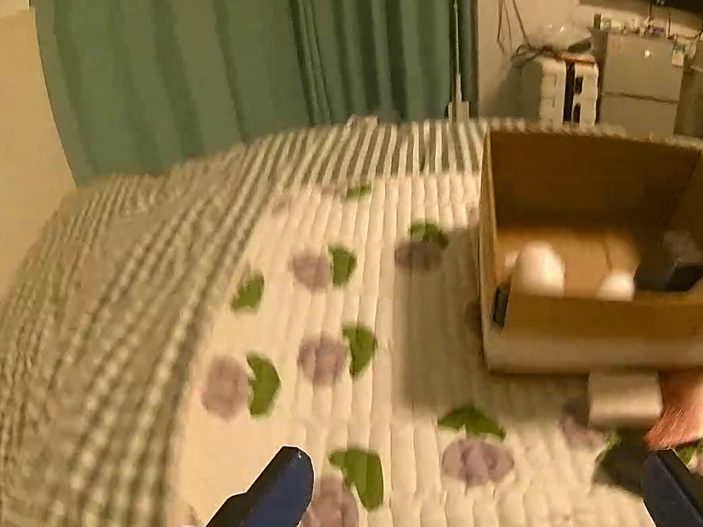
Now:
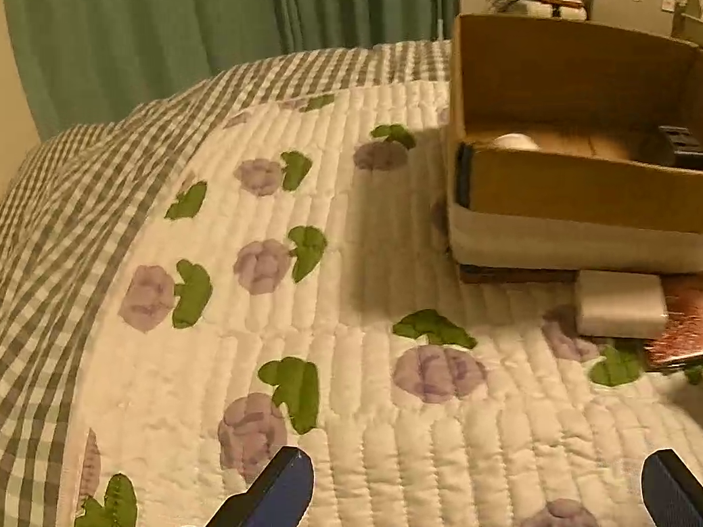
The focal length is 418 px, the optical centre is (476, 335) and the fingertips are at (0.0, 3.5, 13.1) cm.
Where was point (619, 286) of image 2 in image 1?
[622, 385]
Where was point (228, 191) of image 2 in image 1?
[284, 285]
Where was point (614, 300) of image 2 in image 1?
[618, 397]
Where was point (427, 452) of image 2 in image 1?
[470, 525]
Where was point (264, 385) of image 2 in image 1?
[335, 468]
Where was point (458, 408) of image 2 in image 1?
[493, 490]
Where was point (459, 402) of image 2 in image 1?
[493, 486]
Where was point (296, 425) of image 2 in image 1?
[365, 503]
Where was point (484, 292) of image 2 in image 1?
[510, 388]
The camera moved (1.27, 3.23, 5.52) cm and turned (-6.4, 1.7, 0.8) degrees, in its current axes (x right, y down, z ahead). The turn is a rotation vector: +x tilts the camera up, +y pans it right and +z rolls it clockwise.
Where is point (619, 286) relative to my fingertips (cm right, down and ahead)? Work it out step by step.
In image 1: (622, 385)
Lens distortion: too large to triangulate
Depth ≈ 24.0 cm
Right of the camera ≈ 8.6 cm
Down from the camera ≈ -3.0 cm
From the fingertips = (right, down, depth) - fingertips = (8.6, -3.0, 24.0) - (0.0, 3.5, 13.1) = (8.6, -6.5, 10.9) cm
Between the fingers? no
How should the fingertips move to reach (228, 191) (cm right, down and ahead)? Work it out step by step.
In image 1: (284, 285)
Lens distortion: too large to triangulate
Depth ≈ 26.1 cm
Right of the camera ≈ -18.7 cm
Down from the camera ≈ -10.8 cm
From the fingertips = (right, down, depth) - fingertips = (-18.7, -10.8, 26.1) - (0.0, 3.5, 13.1) = (-18.7, -14.3, 13.0) cm
Between the fingers? no
